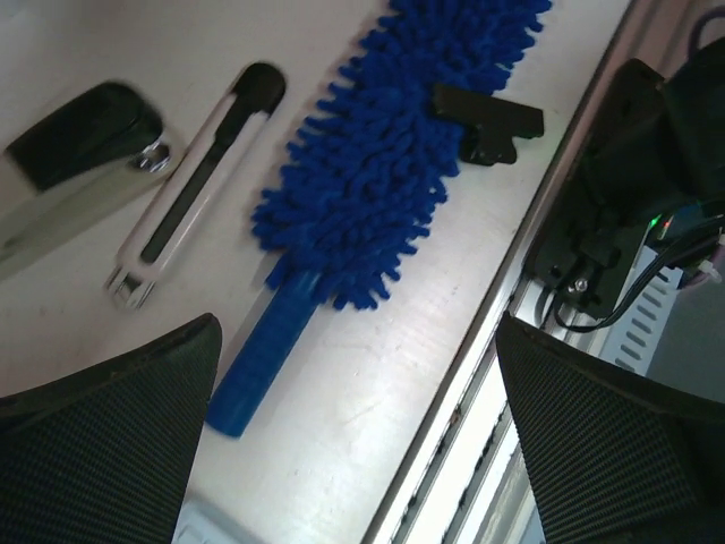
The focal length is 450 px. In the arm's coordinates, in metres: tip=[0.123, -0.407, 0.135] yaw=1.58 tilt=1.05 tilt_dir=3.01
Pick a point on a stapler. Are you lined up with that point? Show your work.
Stapler: pixel (104, 147)
Where the gripper would land, going straight down: (311, 332)
Offset right in the image ≈ -0.105 m
Offset up in the image ≈ 0.084 m
Image right, in the arm's axes = (cos(yaw), sin(yaw)) = (cos(1.58), sin(1.58)) = (-0.009, 1.000)
Image up, in the arm's axes = (-sin(yaw), cos(yaw)) = (-1.000, -0.009)
Move = offset right × image right + offset up × image up = -0.105 × (-0.009, 1.000) + 0.084 × (-1.000, -0.009) = (-0.083, -0.106) m
Goal = tip + move = (0.123, -0.407) + (-0.083, -0.106) = (0.040, -0.513) m
Distance to move = √((-0.083)² + (-0.106)²) = 0.135 m
Lined up (within 0.02 m)? 0.135 ≥ 0.02, so no
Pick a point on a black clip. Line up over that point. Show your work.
Black clip: pixel (492, 119)
Where the gripper would land, going straight down: (311, 332)
Offset right in the image ≈ 0.109 m
Offset up in the image ≈ 0.134 m
Image right, in the arm's axes = (cos(yaw), sin(yaw)) = (cos(1.58), sin(1.58)) = (-0.009, 1.000)
Image up, in the arm's axes = (-sin(yaw), cos(yaw)) = (-1.000, -0.009)
Move = offset right × image right + offset up × image up = 0.109 × (-0.009, 1.000) + 0.134 × (-1.000, -0.009) = (-0.135, 0.108) m
Goal = tip + move = (0.123, -0.407) + (-0.135, 0.108) = (-0.012, -0.299) m
Distance to move = √((-0.135)² + 0.108²) = 0.173 m
Lined up already (within 0.02 m)? 0.173 ≥ 0.02, so no
